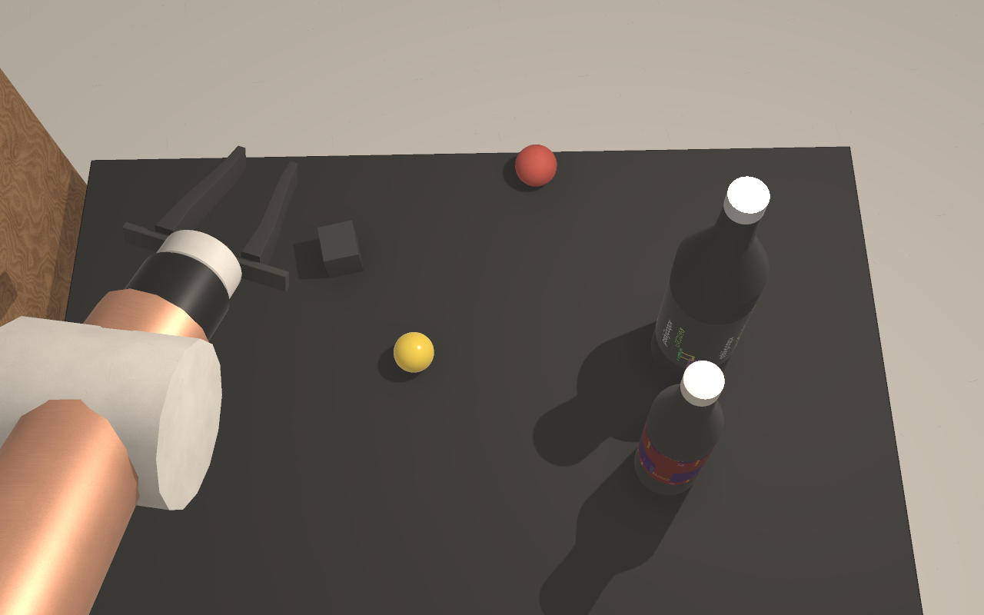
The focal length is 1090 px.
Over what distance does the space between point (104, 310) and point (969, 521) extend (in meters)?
1.646

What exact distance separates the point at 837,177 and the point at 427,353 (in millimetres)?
464

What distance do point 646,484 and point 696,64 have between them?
4.854ft

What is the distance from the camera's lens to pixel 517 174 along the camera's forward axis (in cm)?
111.0

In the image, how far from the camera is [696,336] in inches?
36.56

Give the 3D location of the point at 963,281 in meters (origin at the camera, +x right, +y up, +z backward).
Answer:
(0.896, 0.049, -2.064)

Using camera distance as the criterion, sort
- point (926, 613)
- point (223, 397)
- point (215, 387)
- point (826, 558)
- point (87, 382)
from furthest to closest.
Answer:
point (926, 613)
point (223, 397)
point (826, 558)
point (215, 387)
point (87, 382)

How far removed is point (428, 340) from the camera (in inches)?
40.59

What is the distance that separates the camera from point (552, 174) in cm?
110.4

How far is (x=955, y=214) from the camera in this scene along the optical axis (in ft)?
6.958

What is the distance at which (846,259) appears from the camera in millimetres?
1084

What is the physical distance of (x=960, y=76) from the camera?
224.7cm

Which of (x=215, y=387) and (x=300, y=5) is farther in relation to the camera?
(x=300, y=5)

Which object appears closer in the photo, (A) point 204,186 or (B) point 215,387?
(B) point 215,387

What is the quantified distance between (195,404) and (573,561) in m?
0.425

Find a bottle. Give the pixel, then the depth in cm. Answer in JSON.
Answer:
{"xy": [681, 430], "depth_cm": 84.9}

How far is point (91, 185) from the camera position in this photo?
114.4cm

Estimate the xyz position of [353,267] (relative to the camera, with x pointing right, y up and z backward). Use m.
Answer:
(-0.138, 0.040, -1.083)
